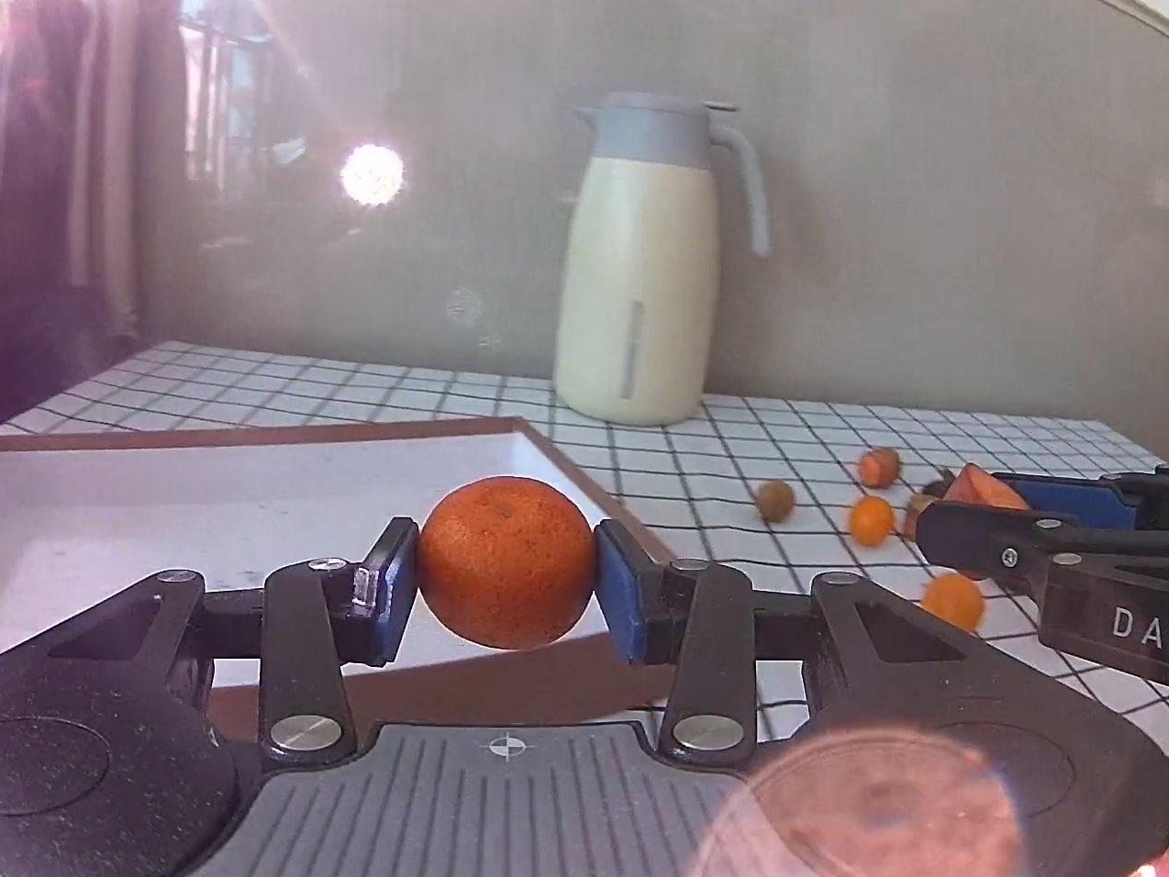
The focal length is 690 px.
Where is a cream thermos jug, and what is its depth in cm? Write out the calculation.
Pixel: (638, 301)
Endpoints: (652, 424), (678, 98)
Span in pixels = sqrt((678 - 652)^2 + (424 - 98)^2) = 327 px
Real span ≈ 26.9 cm
Depth = focal length * real span / span in pixels = 690 * 26.9 / 327 = 56.8 cm
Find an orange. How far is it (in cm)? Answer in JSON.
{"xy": [506, 553], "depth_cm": 12.6}
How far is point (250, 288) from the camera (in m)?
0.712
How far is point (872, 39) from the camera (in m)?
0.587
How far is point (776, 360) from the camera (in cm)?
68.1
